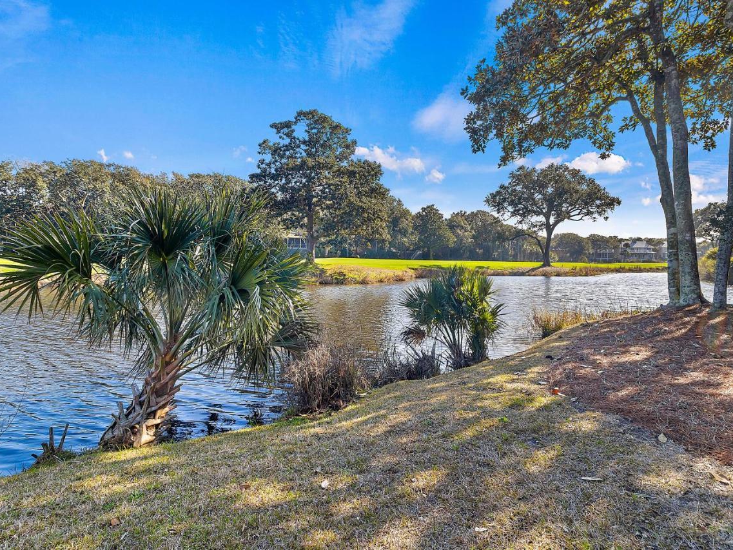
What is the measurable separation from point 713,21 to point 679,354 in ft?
33.1

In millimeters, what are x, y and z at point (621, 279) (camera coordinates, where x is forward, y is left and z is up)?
(39637, -29291, -513)

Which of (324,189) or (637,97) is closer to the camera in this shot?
(637,97)

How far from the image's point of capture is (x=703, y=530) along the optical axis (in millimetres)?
2374

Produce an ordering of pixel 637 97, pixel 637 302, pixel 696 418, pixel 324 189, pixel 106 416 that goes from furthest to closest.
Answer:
pixel 324 189 → pixel 637 302 → pixel 637 97 → pixel 106 416 → pixel 696 418

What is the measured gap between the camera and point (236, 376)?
6.39 meters

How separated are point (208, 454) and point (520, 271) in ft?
163

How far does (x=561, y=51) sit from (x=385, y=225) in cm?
2957

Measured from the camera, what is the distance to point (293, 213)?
3739cm

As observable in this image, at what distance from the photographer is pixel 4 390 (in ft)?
25.7

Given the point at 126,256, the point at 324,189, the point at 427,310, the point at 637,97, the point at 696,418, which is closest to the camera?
the point at 696,418

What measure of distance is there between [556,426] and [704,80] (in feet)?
46.8

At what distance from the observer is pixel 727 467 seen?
2.96 metres

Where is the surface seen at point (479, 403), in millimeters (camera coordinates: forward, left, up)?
(5119, -1660, -1867)

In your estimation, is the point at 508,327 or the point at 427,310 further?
the point at 508,327

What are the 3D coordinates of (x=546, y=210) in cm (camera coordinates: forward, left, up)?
(4932, -2549, 911)

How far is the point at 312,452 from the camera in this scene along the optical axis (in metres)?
4.13

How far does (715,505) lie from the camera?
2.58 m

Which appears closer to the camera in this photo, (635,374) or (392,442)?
(392,442)

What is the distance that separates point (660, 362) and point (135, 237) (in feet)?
28.0

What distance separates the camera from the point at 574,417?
4.32 meters

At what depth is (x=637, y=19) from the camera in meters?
9.11

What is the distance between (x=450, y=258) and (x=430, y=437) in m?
75.8
